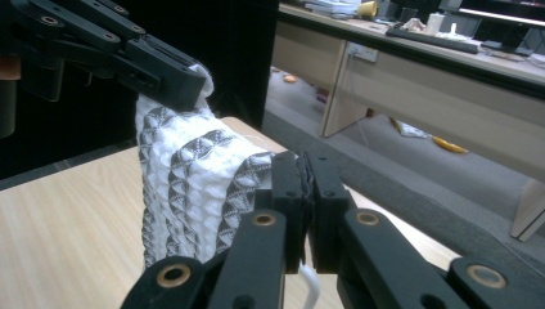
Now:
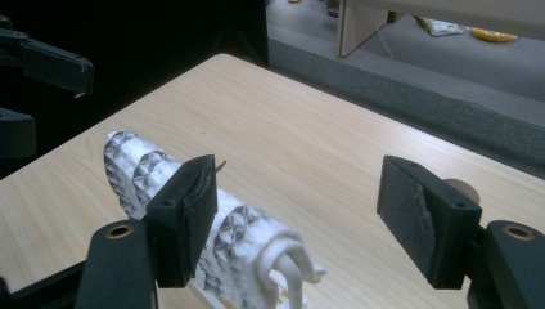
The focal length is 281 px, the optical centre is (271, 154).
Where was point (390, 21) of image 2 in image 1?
[368, 115]
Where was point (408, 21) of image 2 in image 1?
[383, 119]
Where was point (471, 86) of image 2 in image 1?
[431, 184]
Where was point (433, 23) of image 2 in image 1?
[403, 125]
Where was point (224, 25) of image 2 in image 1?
[226, 88]
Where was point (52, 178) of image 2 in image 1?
[60, 195]
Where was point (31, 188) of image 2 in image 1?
[38, 201]
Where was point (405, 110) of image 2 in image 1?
[374, 194]
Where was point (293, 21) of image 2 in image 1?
[285, 97]
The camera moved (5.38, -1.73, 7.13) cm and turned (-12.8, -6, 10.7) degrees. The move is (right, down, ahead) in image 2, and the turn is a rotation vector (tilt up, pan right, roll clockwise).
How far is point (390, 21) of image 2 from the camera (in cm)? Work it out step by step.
Same point in image 1: (368, 115)
Lens distortion: small
Corrected for the turn = (368, 115) rotated by (12.8, 6, -10.7) degrees = (394, 22)
Shift in x = 394 - 390 = 4 px, too small to triangulate
Depth: about 198.2 cm
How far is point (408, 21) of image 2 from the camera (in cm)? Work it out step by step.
Same point in image 1: (383, 119)
Lens distortion: small
Corrected for the turn = (383, 119) rotated by (12.8, 6, -10.7) degrees = (412, 23)
Shift in x = 412 - 408 = 4 px, too small to triangulate
Depth: about 196.7 cm
